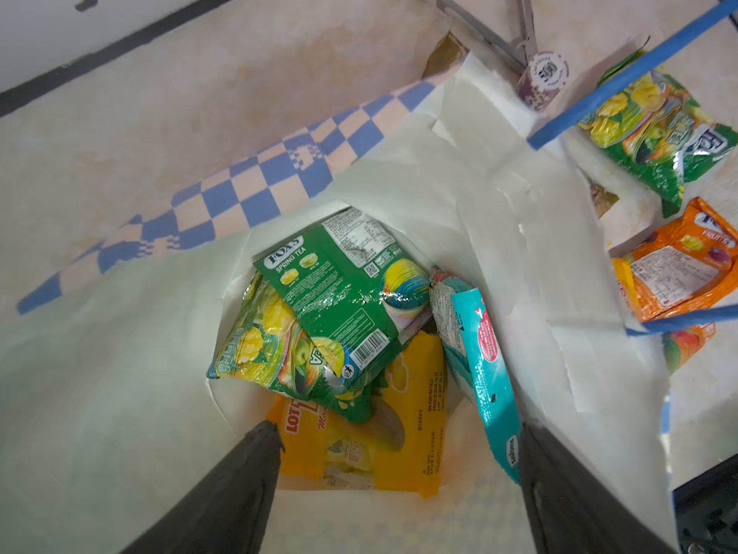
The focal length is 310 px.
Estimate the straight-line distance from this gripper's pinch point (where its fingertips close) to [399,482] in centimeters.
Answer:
21.9

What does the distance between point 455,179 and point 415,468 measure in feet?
0.75

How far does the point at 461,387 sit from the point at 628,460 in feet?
0.48

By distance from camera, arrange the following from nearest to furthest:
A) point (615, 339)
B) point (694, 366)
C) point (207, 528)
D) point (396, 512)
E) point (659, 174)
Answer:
point (207, 528) → point (615, 339) → point (396, 512) → point (659, 174) → point (694, 366)

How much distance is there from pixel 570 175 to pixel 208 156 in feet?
1.28

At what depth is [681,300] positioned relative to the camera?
0.895 ft

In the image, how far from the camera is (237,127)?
37.4cm

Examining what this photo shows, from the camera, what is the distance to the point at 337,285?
1.001 ft

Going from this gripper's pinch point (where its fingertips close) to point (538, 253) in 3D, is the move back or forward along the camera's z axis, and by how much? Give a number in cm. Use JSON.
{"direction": "forward", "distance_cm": 3.9}

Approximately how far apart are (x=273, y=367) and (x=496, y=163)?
0.26m

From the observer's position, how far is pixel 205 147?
0.38 m

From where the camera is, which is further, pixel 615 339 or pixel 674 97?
pixel 674 97

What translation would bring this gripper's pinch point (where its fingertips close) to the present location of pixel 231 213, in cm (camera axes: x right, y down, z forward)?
(-5.8, -6.9, 2.2)

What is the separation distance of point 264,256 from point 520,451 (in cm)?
28.3

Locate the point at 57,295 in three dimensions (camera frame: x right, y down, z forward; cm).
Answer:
(-9.7, 0.5, 10.6)

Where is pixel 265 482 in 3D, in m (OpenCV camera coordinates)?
(-0.029, 0.054, 0.092)

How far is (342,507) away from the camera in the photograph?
0.28 meters

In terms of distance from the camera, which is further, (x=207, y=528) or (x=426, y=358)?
(x=426, y=358)

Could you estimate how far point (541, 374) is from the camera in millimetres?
161

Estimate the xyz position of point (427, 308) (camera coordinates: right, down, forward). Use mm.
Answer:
(60, 29, 310)

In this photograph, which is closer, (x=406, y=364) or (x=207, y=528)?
(x=207, y=528)

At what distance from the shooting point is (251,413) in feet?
1.02

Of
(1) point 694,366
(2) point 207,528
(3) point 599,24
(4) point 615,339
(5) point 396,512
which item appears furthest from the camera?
(3) point 599,24

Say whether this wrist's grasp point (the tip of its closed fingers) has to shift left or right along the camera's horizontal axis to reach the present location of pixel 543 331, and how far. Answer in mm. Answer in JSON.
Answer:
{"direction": "right", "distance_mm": 80}

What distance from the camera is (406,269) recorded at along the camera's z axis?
1.019 feet

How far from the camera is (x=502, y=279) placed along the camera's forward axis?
17.2 centimetres

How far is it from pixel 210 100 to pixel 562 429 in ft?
1.49
